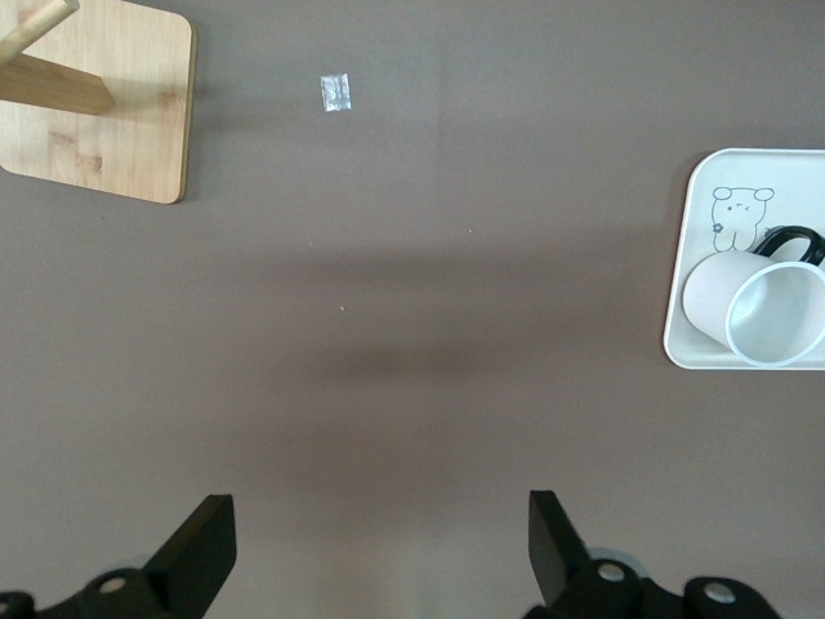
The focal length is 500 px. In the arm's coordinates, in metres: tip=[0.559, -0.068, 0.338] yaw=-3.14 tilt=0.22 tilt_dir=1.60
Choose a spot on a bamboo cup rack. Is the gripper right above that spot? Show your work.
Bamboo cup rack: pixel (116, 129)
Going straight down, the gripper lands at: (403, 272)
Gap right in the image ≈ -0.253 m
Gap up in the image ≈ 0.139 m
Image right, in the arm's axes = (cos(yaw), sin(yaw)) = (cos(-3.14), sin(-3.14)) = (-1.000, -0.002)
Image up, in the arm's axes = (-sin(yaw), cos(yaw)) = (0.002, -1.000)
Move = gap right × image right + gap up × image up = -0.253 × (-1.000, -0.002) + 0.139 × (0.002, -1.000) = (0.253, -0.138) m
Target = tip + move = (0.559, -0.068) + (0.253, -0.138) = (0.812, -0.206) m
Length of the move = √(0.253² + (-0.138)²) = 0.288 m
Lined up (within 0.02 m)? 0.288 ≥ 0.02, so no
